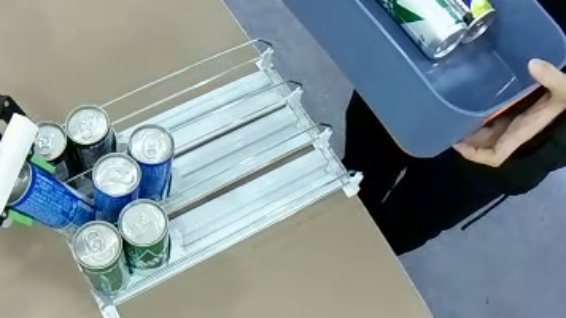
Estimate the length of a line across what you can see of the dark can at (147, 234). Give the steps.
Physical span ≈ 4.9 cm
Endpoints: (121, 234), (169, 234)
Span in pixels = 169 - 121 = 48 px
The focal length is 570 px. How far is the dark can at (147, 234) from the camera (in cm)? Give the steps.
Depth = focal length · physical span / span in pixels = 570 · 4.9 / 48 = 58.2 cm
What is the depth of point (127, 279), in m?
0.669
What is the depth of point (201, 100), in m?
0.808
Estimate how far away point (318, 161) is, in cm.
77.7
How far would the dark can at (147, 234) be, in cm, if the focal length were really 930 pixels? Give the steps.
Depth = focal length · physical span / span in pixels = 930 · 4.9 / 48 = 94.9 cm
